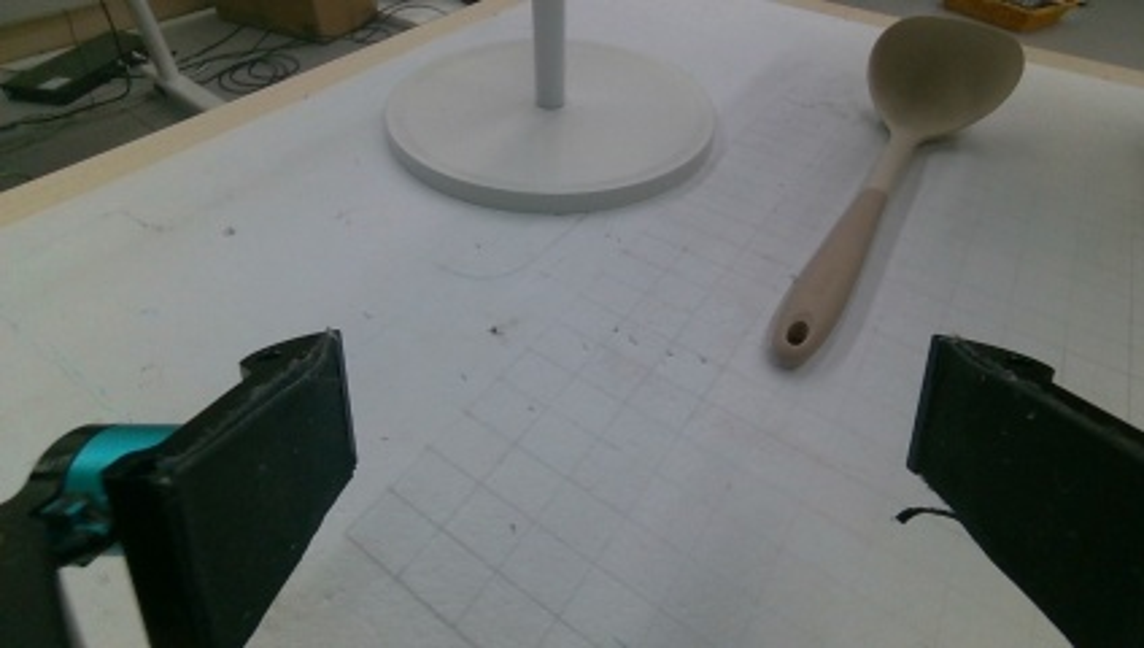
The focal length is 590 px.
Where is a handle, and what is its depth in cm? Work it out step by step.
Position in the image: (808, 314)
Edges: (807, 263), (852, 288)
Size in pixels = sqrt((852 - 807)^2 + (288 - 263)^2) = 51 px
Real size: about 2.2 cm
Depth = focal length * real size / size in pixels = 590 * 2.2 / 51 = 25.5 cm
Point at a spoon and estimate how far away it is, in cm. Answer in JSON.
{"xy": [948, 63], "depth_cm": 37.8}
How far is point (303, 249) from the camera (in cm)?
28.8
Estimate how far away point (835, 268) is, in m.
0.27
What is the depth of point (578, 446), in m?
0.21
